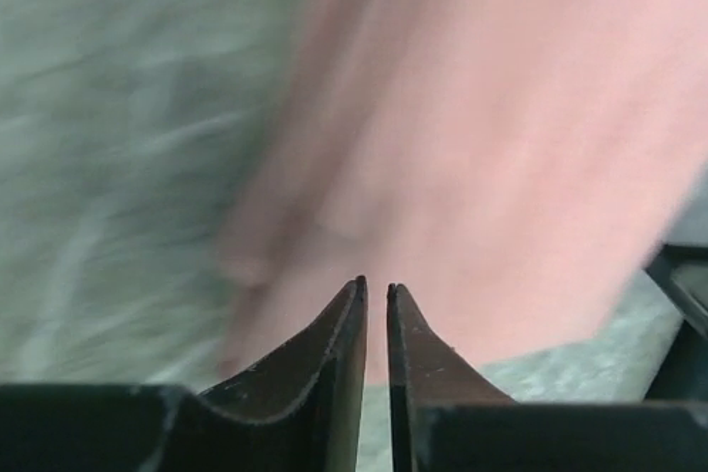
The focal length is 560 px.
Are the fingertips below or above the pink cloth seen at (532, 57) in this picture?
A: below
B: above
A

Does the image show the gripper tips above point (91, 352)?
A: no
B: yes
B

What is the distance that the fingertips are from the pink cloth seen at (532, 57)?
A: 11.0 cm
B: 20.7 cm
A

